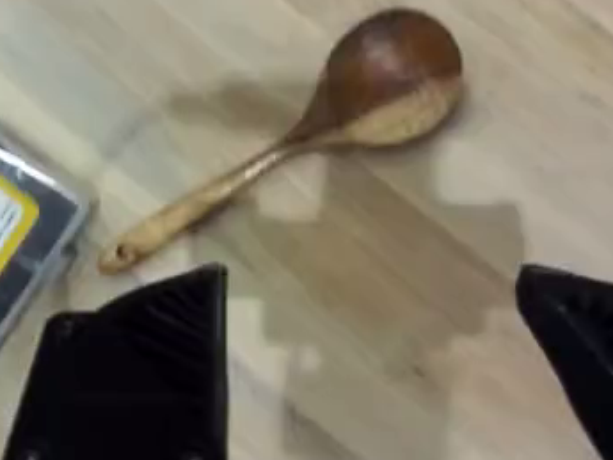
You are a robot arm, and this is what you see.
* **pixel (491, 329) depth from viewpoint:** 15.5 in.
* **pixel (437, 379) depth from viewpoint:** 15.6 in.
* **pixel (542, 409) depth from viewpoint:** 15.5 in.
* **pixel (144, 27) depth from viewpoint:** 15.4 in.
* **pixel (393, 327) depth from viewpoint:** 15.5 in.
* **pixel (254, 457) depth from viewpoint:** 15.7 in.
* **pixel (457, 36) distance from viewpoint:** 15.4 in.
